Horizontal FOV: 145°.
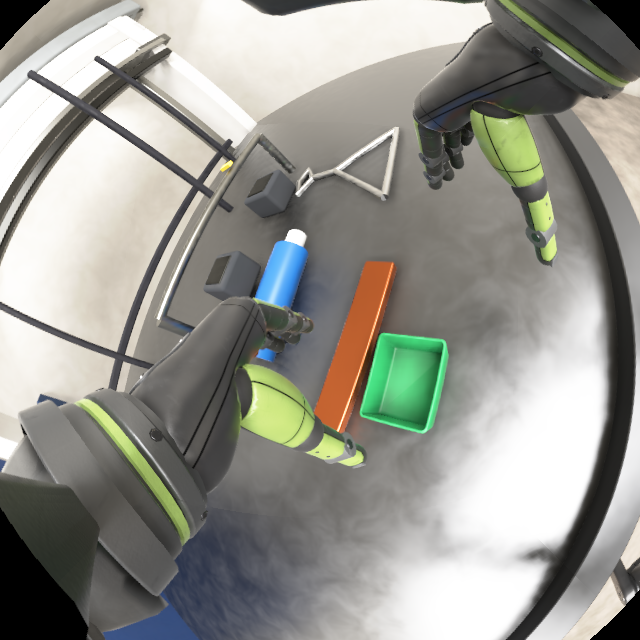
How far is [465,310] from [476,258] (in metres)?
0.080

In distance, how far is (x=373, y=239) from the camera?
1.344ft

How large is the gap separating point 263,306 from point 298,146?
0.866 m

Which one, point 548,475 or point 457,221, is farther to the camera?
point 457,221

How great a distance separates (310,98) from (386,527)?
65.99 inches

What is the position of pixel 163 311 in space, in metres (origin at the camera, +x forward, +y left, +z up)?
(0.441, 0.316, 0.017)

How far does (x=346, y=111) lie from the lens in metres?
0.687

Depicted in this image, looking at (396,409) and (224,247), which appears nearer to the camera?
(396,409)

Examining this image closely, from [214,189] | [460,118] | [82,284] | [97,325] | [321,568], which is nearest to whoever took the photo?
[460,118]

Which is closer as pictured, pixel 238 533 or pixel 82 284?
pixel 238 533

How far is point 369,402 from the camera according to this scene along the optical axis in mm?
279

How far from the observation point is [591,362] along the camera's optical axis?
16.4 centimetres

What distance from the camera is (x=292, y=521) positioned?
30.2 cm

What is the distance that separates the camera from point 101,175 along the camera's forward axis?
6.690ft

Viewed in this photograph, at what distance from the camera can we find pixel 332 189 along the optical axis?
531mm

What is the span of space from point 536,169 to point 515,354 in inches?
8.99

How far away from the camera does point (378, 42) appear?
1459 millimetres

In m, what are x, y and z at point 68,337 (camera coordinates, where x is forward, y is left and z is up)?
(0.525, 0.815, -0.057)

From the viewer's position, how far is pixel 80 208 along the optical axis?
1927 mm

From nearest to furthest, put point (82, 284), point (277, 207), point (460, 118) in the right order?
point (460, 118) < point (277, 207) < point (82, 284)

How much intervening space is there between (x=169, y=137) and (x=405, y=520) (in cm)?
458.6

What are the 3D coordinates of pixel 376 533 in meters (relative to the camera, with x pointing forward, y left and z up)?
(0.236, -0.072, -0.273)

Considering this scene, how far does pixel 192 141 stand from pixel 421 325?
4.494 metres
